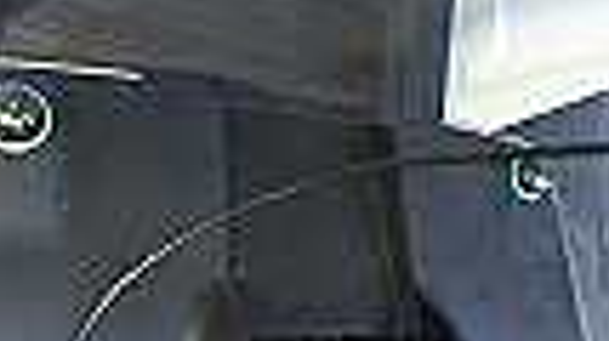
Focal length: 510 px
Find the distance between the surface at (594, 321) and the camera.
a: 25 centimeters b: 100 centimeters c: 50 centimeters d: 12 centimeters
b
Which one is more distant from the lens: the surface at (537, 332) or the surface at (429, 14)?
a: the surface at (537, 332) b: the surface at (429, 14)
b
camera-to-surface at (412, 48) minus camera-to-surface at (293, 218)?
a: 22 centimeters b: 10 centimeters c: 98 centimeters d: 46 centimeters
d
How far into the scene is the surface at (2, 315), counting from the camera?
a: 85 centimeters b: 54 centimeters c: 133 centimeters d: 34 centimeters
d
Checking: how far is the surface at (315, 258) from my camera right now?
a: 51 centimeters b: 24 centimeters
a
